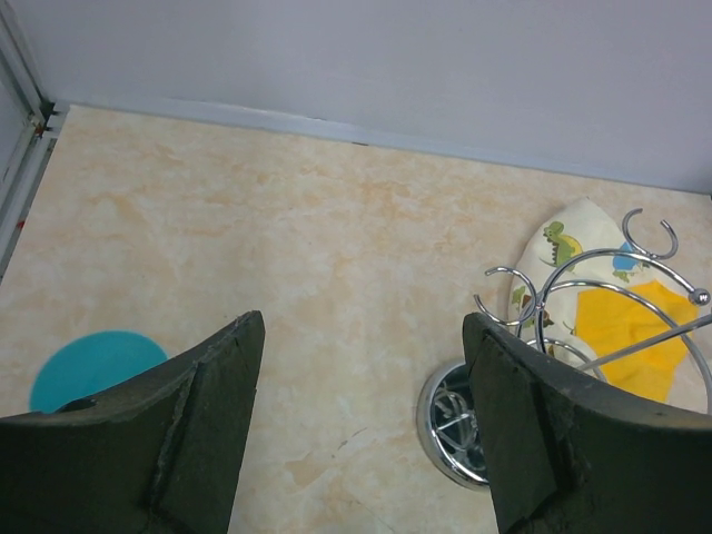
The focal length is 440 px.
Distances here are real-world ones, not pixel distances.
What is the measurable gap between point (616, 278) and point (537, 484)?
619mm

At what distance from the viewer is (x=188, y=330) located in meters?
0.475

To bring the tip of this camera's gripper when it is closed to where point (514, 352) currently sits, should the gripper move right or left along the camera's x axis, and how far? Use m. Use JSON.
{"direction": "right", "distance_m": 0.036}

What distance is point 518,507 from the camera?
0.096 metres

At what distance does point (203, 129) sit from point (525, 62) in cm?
45.5

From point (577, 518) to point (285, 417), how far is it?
0.416 metres

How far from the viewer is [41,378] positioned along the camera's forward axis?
27.7 cm

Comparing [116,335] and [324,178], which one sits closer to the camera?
[116,335]

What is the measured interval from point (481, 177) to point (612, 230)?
0.208 metres

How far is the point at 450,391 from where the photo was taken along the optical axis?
19.48 inches

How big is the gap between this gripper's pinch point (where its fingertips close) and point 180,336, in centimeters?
38.0

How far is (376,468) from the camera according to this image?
453 mm

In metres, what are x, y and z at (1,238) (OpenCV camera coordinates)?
(-0.404, -0.033, 0.482)

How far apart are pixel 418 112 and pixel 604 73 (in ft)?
0.860

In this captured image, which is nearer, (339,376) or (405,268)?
(339,376)

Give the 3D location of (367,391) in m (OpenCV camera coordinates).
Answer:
(0.007, 0.139, 0.490)

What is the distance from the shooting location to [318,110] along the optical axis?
651 mm

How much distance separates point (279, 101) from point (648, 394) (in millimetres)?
619

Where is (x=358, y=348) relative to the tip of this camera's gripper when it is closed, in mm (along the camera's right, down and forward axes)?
(-4, 76, 363)

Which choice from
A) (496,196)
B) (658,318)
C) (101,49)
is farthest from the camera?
(496,196)

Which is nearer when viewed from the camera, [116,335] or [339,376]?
[116,335]

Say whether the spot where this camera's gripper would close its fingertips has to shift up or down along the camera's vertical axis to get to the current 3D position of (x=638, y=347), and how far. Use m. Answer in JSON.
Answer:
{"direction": "down", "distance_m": 0.038}

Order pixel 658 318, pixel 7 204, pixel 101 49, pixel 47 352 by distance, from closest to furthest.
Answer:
1. pixel 47 352
2. pixel 7 204
3. pixel 101 49
4. pixel 658 318

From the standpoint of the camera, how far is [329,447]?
0.452 m

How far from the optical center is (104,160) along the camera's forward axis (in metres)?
0.550

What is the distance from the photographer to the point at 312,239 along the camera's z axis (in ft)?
1.866

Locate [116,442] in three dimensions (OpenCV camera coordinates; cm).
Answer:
(-3.6, 2.5, 6.2)
